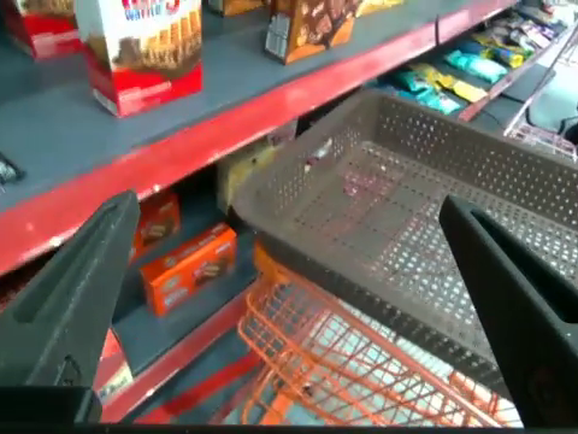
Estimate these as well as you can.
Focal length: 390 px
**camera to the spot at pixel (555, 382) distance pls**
About 7.8 cm

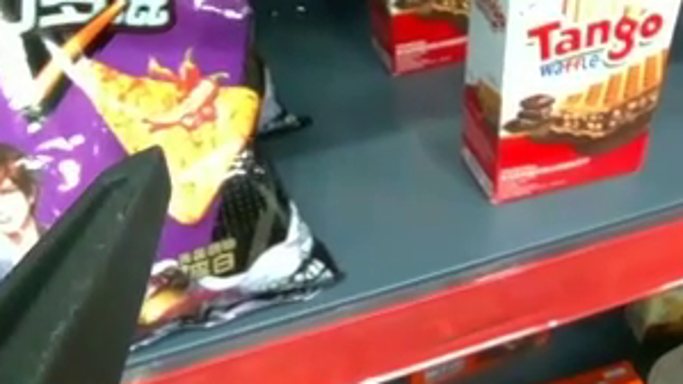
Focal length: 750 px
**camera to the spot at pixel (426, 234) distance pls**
About 42.1 cm

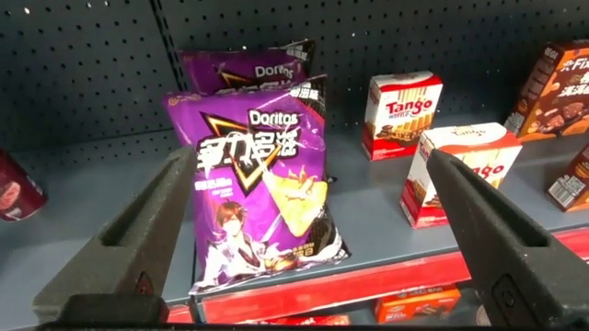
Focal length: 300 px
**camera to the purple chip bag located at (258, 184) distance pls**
About 33.4 cm

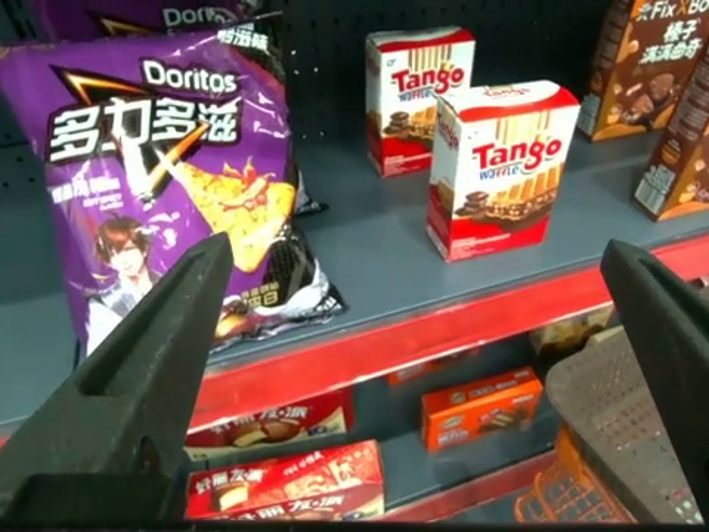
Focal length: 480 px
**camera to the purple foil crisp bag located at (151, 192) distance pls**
About 31.9 cm

